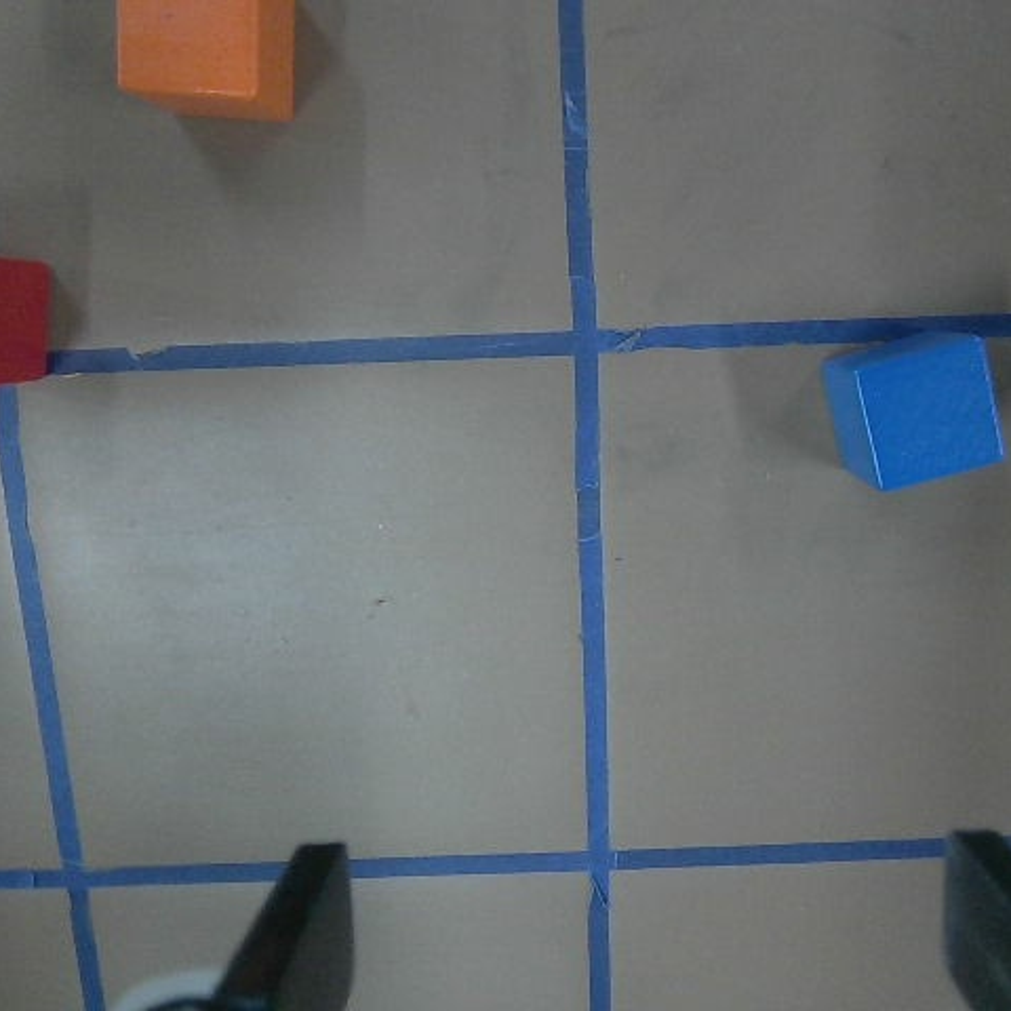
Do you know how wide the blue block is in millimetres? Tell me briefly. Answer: Probably around 61 mm.
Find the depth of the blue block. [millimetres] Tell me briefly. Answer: Estimated at 365 mm.
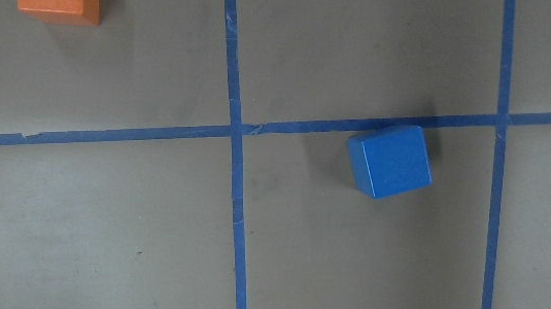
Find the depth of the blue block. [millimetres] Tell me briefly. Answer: Estimated at 384 mm.
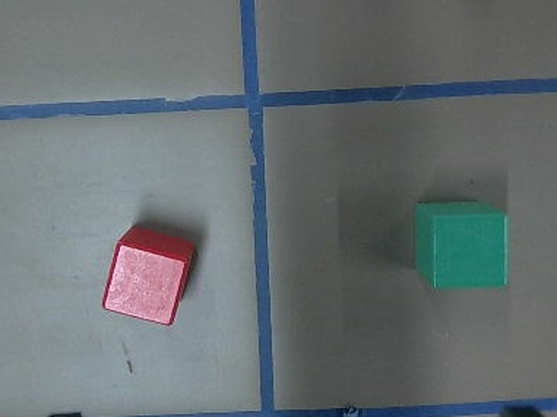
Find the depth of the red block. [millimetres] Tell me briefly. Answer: Estimated at 451 mm.
